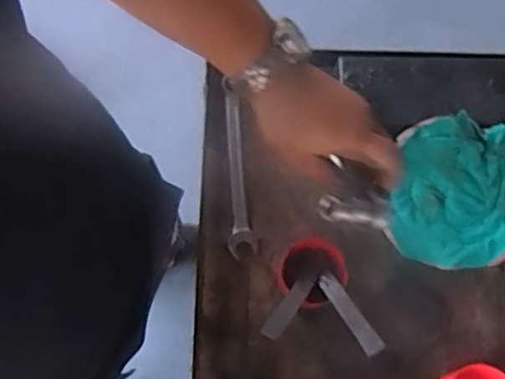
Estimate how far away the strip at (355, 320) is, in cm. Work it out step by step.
Opposite edges: (323, 275), (378, 354)
Actual size ≈ 9.2 cm
Size in pixels = sqrt((378 - 323)^2 + (354 - 275)^2) = 96 px
Focal length ≈ 600 px
Depth = focal length * actual size / size in pixels = 600 * 9.2 / 96 = 57.5 cm
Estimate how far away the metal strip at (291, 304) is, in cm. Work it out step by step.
Opposite edges: (309, 277), (267, 338)
Actual size ≈ 6.9 cm
Size in pixels = sqrt((309 - 267)^2 + (338 - 277)^2) = 74 px
Depth = focal length * actual size / size in pixels = 600 * 6.9 / 74 = 55.9 cm
